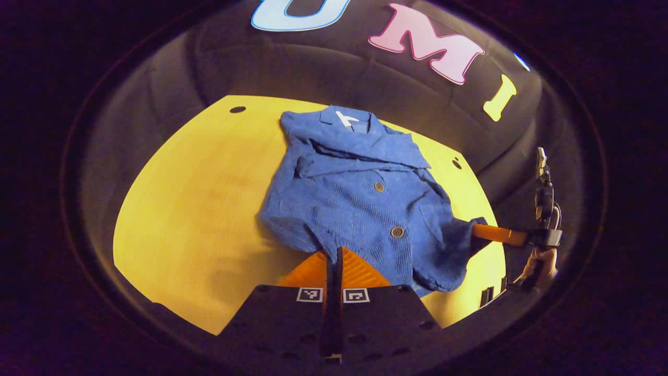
Between the spot at 394,267 and the spot at 245,295, the more distant from the lens is the spot at 394,267.
Of the spot at 310,194 and the spot at 214,284, the more distant from the viewpoint is the spot at 310,194.
The spot at 298,70 has a depth from the camera of 40cm.
Between the spot at 274,272 and the spot at 472,178, the one closer to the camera is the spot at 274,272.
